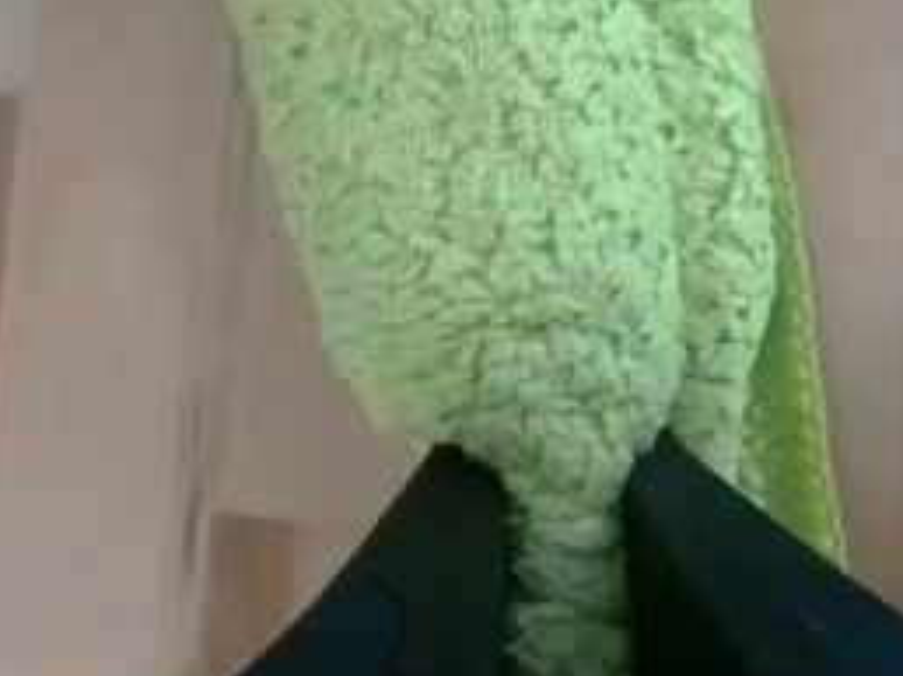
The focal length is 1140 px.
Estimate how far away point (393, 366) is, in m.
0.097
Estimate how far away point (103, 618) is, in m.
0.136
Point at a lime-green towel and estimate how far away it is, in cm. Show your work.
Location: (488, 36)
Edge pixels: (314, 291), (800, 227)
Span in pixels = √((800 - 314)² + (291 - 227)²) = 490 px
Real span ≈ 4.4 cm
Distance = focal length · real span / span in pixels = 1140 · 4.4 / 490 = 10.2 cm
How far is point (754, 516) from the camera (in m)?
0.083
